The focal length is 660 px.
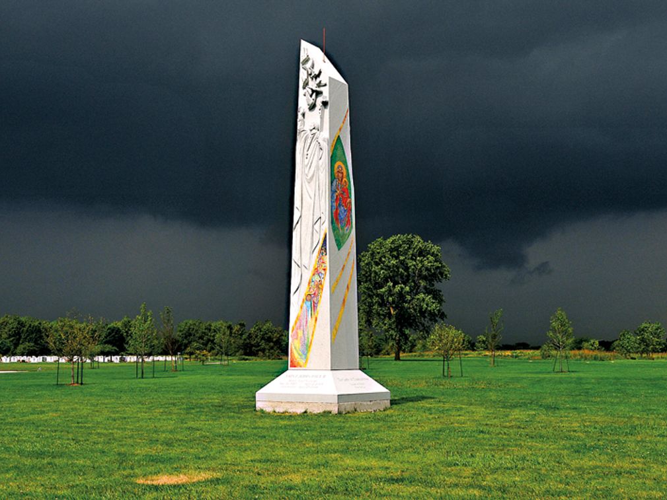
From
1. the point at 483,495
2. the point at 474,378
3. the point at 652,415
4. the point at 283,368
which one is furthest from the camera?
the point at 283,368

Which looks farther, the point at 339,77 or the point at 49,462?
the point at 339,77

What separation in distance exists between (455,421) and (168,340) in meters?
51.0

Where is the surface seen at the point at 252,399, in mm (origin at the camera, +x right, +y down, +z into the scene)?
(-2934, 5460, 24127)

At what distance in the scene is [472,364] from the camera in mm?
67368

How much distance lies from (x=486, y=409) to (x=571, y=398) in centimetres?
617

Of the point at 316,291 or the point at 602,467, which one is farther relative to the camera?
the point at 316,291

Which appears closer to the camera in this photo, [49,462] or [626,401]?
[49,462]

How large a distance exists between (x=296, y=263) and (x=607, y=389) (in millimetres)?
17271

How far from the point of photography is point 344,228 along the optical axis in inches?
809

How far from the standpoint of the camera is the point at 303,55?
2164 cm

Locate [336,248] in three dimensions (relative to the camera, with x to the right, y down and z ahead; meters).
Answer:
(0.08, -0.04, 19.89)

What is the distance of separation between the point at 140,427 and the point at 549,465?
10.1 metres

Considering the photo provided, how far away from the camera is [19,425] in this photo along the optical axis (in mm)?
17411

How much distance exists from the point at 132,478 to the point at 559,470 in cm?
666

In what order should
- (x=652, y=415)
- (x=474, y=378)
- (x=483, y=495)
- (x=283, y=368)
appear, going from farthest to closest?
(x=283, y=368) > (x=474, y=378) > (x=652, y=415) > (x=483, y=495)

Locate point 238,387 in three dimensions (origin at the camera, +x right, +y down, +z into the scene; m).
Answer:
(-4.69, 6.77, 32.66)

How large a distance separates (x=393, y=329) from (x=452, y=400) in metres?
52.2

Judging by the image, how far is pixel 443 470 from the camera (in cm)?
1046

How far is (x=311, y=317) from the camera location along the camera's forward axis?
1972 centimetres

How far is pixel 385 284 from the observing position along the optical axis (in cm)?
7675

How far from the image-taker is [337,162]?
20516 millimetres

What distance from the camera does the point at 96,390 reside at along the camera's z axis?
32.1m
